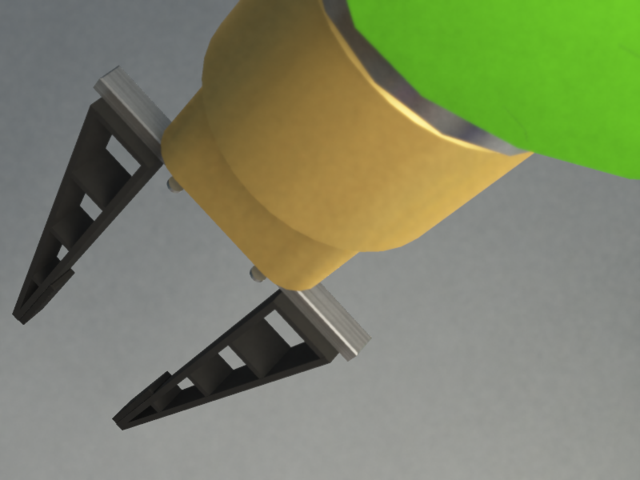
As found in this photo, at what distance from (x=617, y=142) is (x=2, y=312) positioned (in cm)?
42.1

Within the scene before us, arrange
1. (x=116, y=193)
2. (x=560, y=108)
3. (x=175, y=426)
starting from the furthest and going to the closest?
(x=175, y=426) → (x=116, y=193) → (x=560, y=108)

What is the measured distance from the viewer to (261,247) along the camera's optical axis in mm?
323

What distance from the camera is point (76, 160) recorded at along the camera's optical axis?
0.356 metres

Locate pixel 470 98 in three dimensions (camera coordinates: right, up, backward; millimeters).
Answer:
(28, 27, -224)

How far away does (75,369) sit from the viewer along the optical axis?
22.52 inches

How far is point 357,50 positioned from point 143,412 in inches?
9.01

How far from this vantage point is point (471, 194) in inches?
10.77

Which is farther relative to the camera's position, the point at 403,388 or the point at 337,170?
the point at 403,388

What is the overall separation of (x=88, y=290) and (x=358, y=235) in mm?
333

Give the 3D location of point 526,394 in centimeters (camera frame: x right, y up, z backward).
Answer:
(9.8, -7.4, -56.7)

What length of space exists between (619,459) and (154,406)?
9.69 inches

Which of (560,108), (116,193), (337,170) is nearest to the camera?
(560,108)

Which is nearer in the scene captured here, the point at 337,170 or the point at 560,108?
the point at 560,108

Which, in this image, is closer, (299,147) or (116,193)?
(299,147)

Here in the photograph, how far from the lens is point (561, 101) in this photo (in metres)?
0.215

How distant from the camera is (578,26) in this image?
0.194 m

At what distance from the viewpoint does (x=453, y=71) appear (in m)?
0.217

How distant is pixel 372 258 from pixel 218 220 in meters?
0.272

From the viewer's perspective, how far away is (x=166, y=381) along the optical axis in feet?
1.365

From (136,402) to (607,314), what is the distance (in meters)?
0.262

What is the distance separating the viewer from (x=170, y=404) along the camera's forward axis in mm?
414

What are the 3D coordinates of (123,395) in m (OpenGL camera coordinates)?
(-0.093, -0.074, -0.567)
